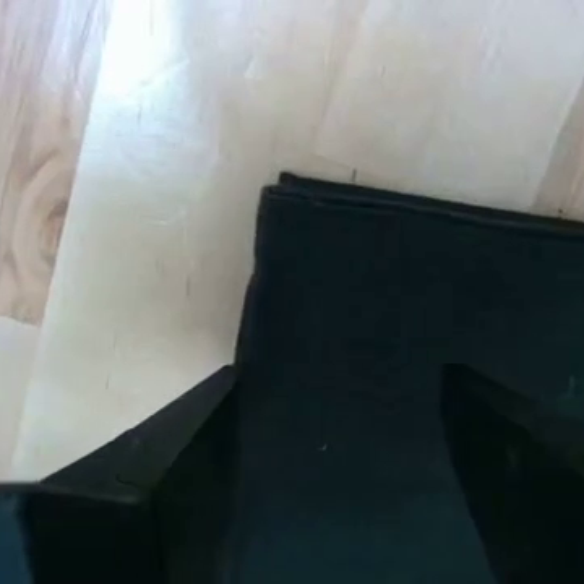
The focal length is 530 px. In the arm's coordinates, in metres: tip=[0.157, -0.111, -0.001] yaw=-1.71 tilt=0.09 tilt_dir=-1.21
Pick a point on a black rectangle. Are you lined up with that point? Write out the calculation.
Black rectangle: pixel (346, 326)
Going straight down, the gripper lands at: (341, 366)
Offset right in the picture ≈ 0.002 m
Offset up in the picture ≈ 0.010 m
Picture right, in the arm's axes = (cos(yaw), sin(yaw)) = (cos(-1.71), sin(-1.71)) = (-0.139, -0.990)
Picture up, in the arm's axes = (-sin(yaw), cos(yaw)) = (0.990, -0.139)
Move = offset right · picture right + offset up · picture up = 0.002 · (-0.139, -0.990) + 0.010 · (0.990, -0.139) = (0.010, -0.003) m
Goal = tip + move = (0.157, -0.111) + (0.010, -0.003) = (0.167, -0.114) m
Distance to move = √(0.010² + (-0.003)²) = 0.010 m
Lined up (within 0.02 m)? 0.010 < 0.02, so yes
